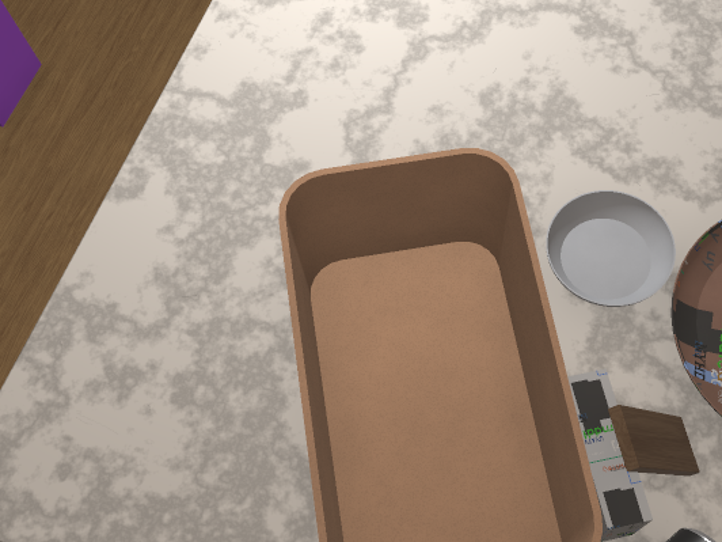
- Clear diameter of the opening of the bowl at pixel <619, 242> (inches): 4
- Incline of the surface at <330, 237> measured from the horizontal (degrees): 90
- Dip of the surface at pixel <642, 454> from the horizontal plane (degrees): 49
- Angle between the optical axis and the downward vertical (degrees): 26
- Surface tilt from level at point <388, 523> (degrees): 0
